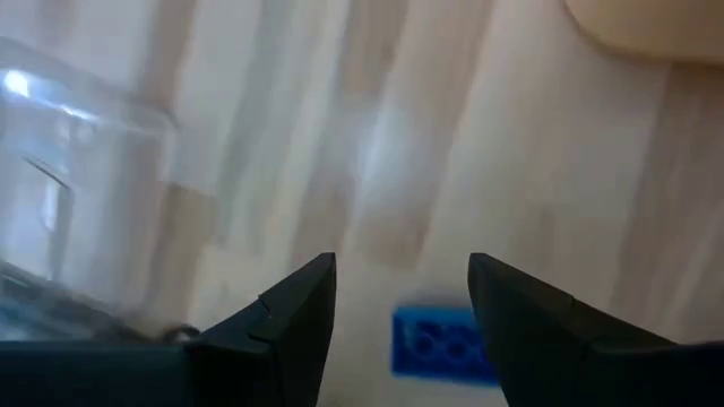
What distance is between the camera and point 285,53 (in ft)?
0.682

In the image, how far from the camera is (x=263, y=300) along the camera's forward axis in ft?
0.242

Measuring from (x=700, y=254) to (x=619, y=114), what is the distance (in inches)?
2.96

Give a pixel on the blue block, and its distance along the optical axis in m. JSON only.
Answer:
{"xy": [441, 346], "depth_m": 0.186}

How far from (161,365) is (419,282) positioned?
0.564 ft

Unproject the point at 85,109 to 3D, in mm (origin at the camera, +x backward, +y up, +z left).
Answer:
(-239, 64, 185)

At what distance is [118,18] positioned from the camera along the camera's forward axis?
231 millimetres

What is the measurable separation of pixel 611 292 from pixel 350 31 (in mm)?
190

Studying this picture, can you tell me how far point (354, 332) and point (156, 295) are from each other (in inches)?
5.20

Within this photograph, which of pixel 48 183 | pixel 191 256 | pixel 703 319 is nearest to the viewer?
pixel 703 319

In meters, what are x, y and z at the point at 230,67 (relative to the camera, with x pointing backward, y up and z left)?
(-0.216, 0.083, 0.080)

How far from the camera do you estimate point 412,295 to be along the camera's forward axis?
0.199m

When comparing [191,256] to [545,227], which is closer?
[545,227]

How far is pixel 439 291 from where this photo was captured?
0.643ft

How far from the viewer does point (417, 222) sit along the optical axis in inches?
7.74

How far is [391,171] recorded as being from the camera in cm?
19.8

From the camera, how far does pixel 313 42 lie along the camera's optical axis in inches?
8.04

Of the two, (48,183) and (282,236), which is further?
(48,183)
